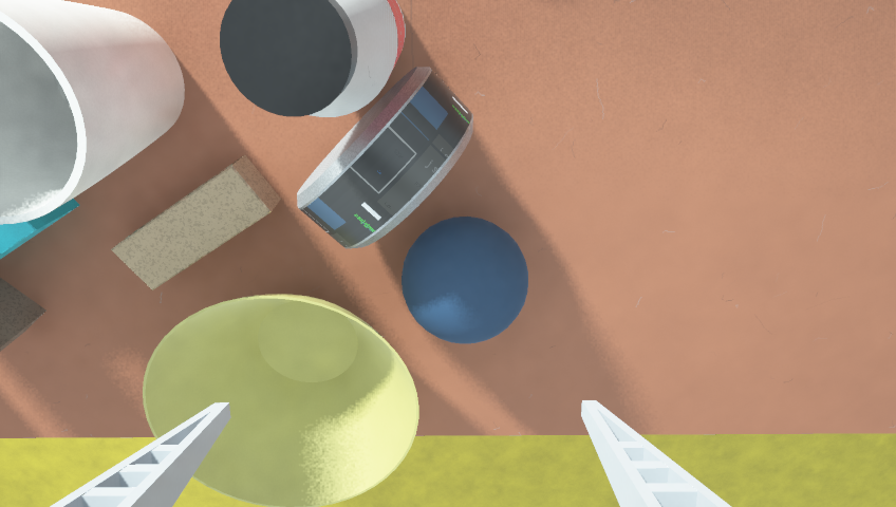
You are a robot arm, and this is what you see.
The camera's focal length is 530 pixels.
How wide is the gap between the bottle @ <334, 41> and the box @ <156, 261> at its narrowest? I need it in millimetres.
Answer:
about 64 mm
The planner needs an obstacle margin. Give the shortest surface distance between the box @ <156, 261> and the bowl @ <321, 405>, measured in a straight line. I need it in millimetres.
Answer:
about 32 mm
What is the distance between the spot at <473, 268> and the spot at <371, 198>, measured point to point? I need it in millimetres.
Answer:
about 66 mm
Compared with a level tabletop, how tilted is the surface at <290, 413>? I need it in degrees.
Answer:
about 58°
